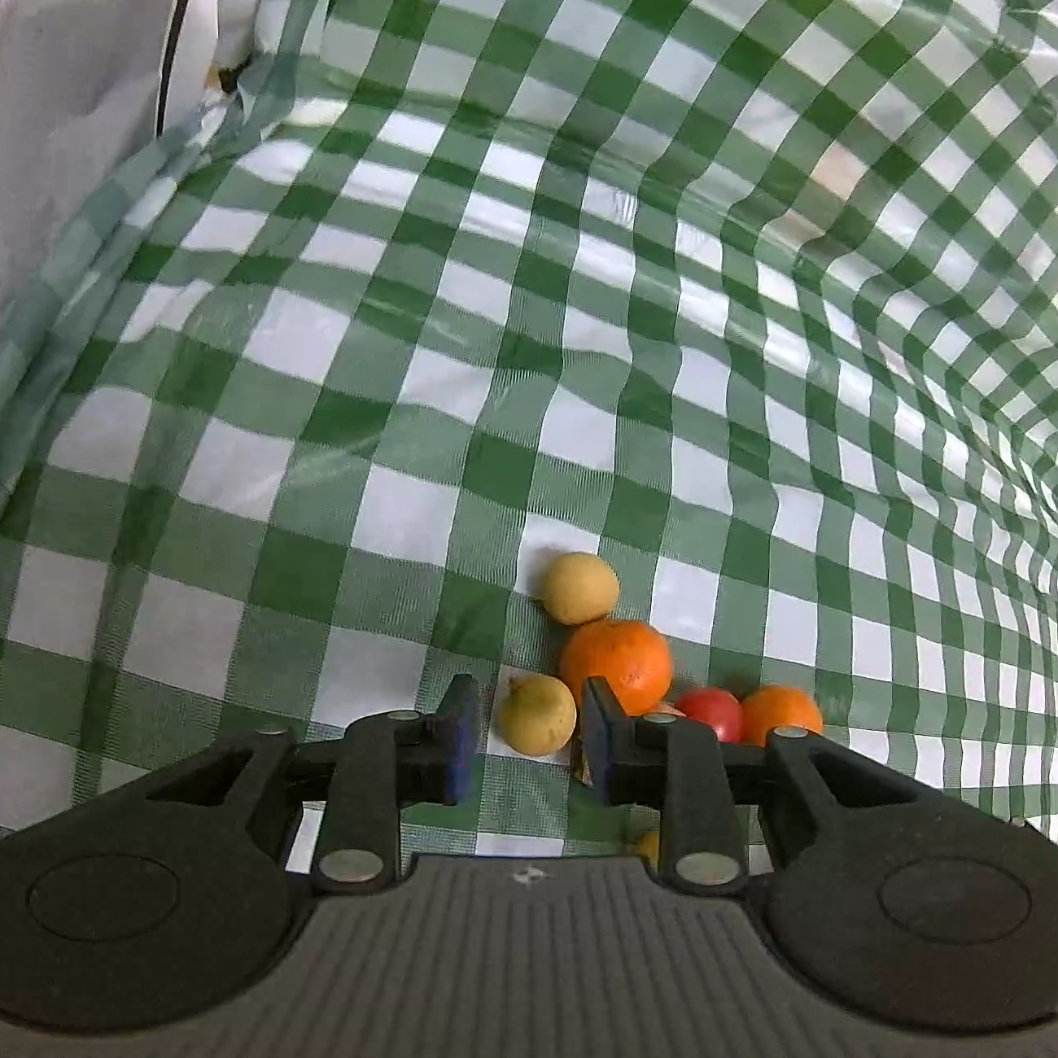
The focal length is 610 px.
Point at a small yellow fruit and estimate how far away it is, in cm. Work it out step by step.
Location: (538, 714)
Endpoints: (521, 754), (552, 677)
Apparent size = √((552 − 521)² + (754 − 677)²) = 83 px
Physical size ≈ 2.7 cm
Distance = focal length × physical size ÷ apparent size = 610 × 2.7 ÷ 83 = 19.8 cm
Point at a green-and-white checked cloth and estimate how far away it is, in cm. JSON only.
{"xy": [420, 383], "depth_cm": 22.5}
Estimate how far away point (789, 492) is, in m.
0.289
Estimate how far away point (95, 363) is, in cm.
17.3
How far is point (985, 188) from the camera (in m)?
0.277
